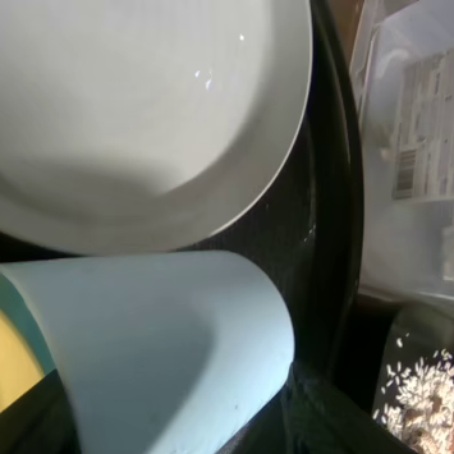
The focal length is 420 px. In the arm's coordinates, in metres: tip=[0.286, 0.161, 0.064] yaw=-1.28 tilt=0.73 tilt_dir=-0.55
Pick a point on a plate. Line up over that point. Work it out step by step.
Plate: pixel (91, 119)
Going straight down, the gripper lands at: (182, 381)
Gap right in the image ≈ 0.004 m
Gap up in the image ≈ 0.078 m
Image right, in the arm's axes = (cos(yaw), sin(yaw)) = (cos(-1.28), sin(-1.28)) = (0.287, -0.958)
Image up, in the arm's axes = (-sin(yaw), cos(yaw)) = (0.958, 0.287)
Move = gap right × image right + gap up × image up = 0.004 × (0.287, -0.958) + 0.078 × (0.958, 0.287) = (0.076, 0.019) m
Goal = tip + move = (0.286, 0.161) + (0.076, 0.019) = (0.362, 0.180) m
Distance to move = √(0.076² + 0.019²) = 0.078 m
Lined up before moving (within 0.02 m)? 0.078 ≥ 0.02, so no
